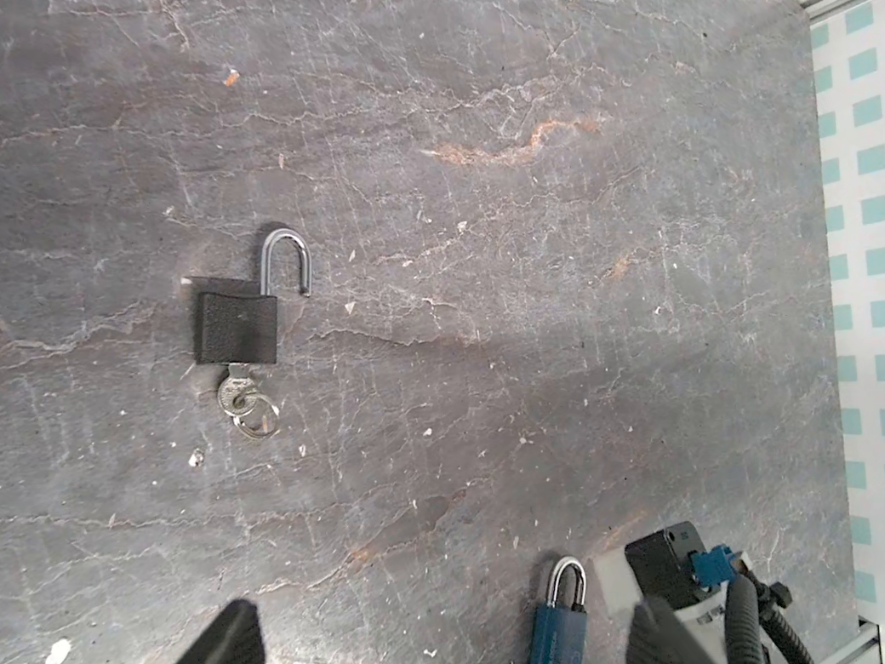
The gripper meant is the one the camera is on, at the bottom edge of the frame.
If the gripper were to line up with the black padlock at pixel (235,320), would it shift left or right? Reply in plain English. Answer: The answer is left.
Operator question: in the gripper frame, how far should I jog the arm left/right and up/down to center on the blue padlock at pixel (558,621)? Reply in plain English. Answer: It's 7.1 centimeters right and 21.3 centimeters down in the gripper's frame.
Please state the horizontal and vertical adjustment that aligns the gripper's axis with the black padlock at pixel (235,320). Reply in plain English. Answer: It's 8.4 centimeters left and 2.4 centimeters down.
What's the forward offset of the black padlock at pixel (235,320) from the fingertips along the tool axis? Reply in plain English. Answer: About 15.2 centimeters, forward only.
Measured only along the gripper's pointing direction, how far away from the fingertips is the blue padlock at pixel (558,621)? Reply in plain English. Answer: 15.8 centimeters in the pointing direction.
